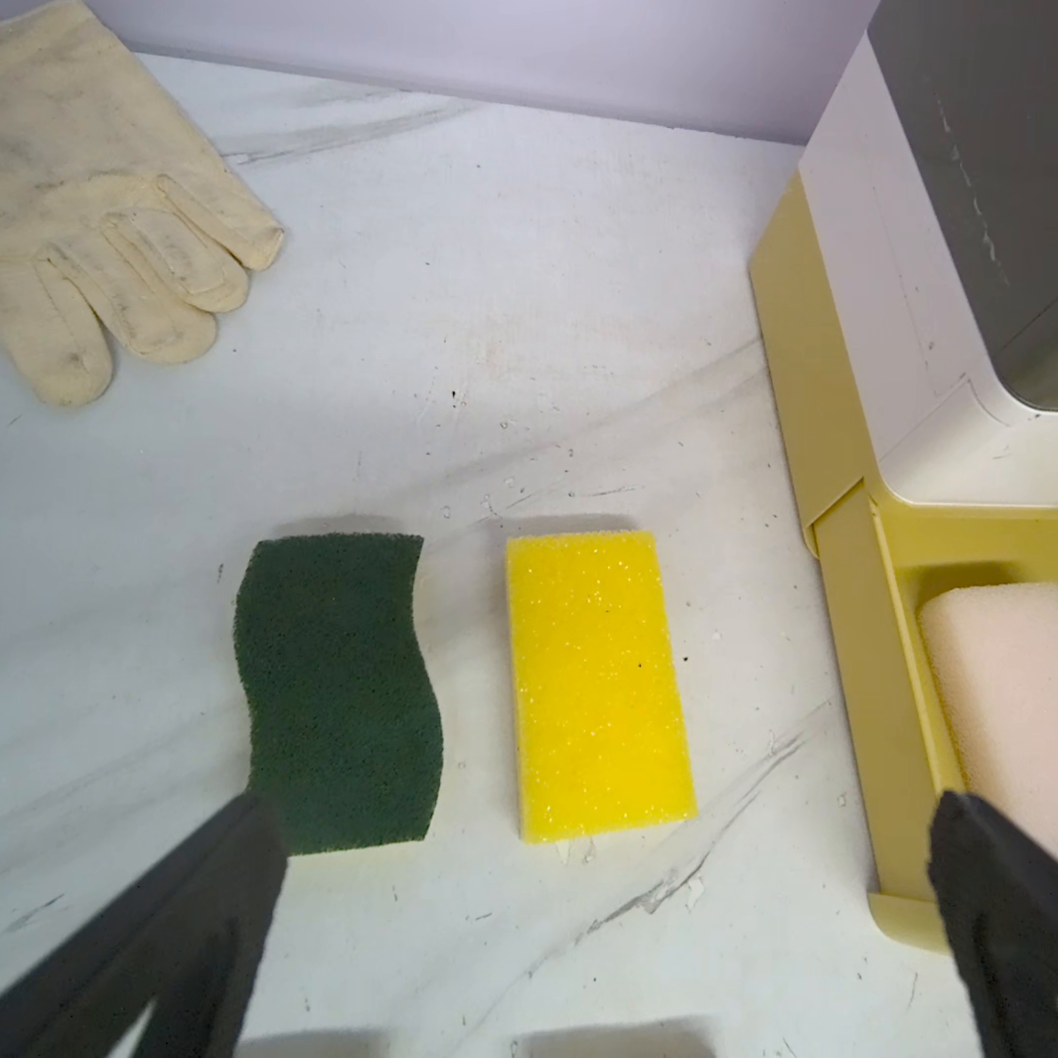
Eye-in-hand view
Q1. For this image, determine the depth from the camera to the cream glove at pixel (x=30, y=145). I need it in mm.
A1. 353 millimeters

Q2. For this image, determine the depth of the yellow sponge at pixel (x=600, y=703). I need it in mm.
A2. 276 millimeters

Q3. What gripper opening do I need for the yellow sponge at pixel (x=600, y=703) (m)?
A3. 0.067 meters

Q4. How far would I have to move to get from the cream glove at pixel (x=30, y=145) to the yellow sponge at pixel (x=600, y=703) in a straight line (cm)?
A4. 39.8 centimeters

